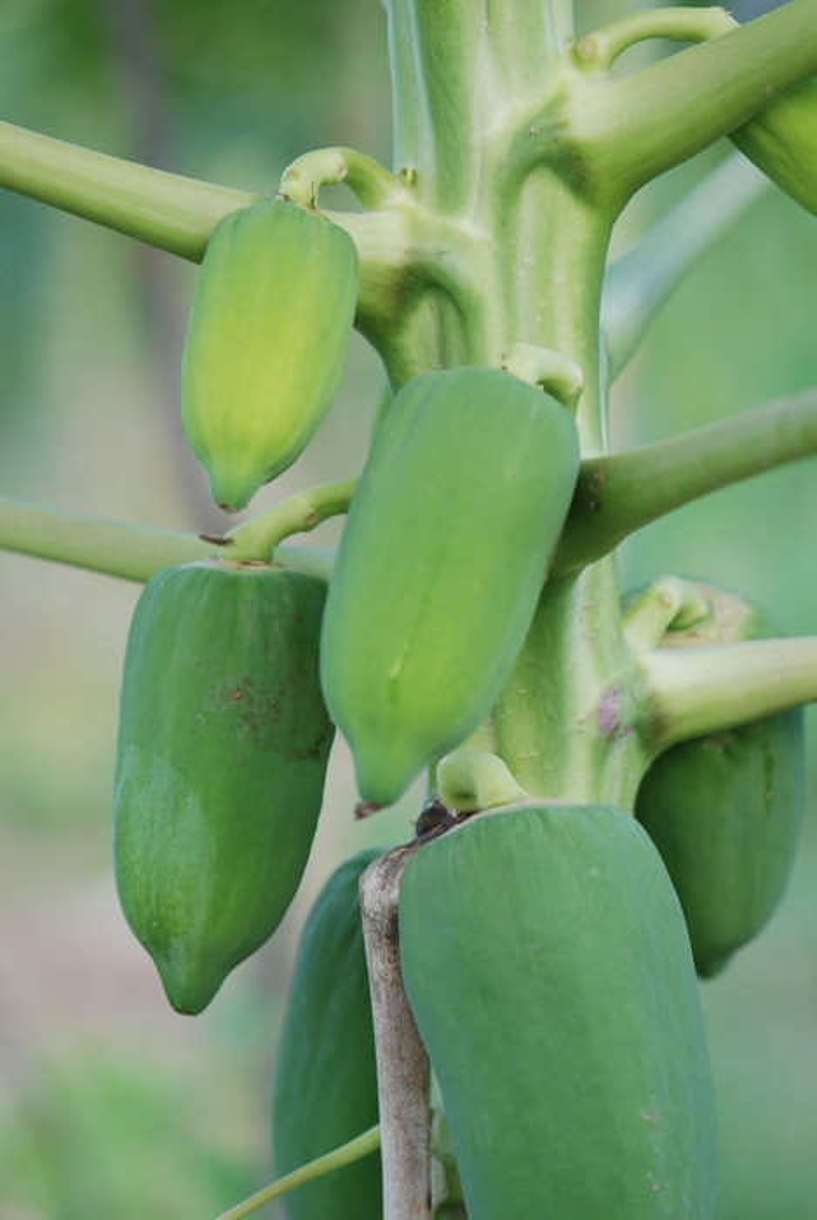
<question>How far should the jaws open to grab the green papaya fruit seen at column 218, row 764?</question>
<answer>Roughly 7.6cm</answer>
<question>wondering how long the green papaya fruit seen at column 218, row 764 is</question>
<answer>Roughly 16.5cm</answer>
